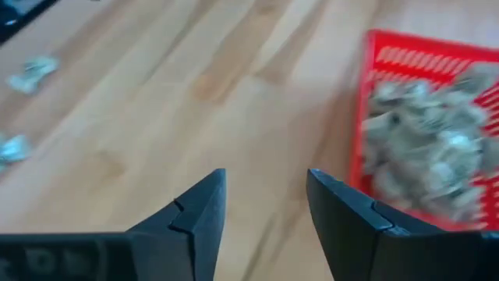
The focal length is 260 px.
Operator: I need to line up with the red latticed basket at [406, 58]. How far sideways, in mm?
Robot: It comes to 128 mm to the right.
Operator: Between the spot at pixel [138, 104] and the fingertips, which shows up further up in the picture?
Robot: In the picture, the spot at pixel [138, 104] appears further up.
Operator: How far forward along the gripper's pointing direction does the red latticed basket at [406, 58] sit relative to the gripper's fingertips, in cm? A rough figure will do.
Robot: 14 cm or so.
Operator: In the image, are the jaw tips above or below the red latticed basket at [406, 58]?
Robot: In the image, the jaw tips are below the red latticed basket at [406, 58].
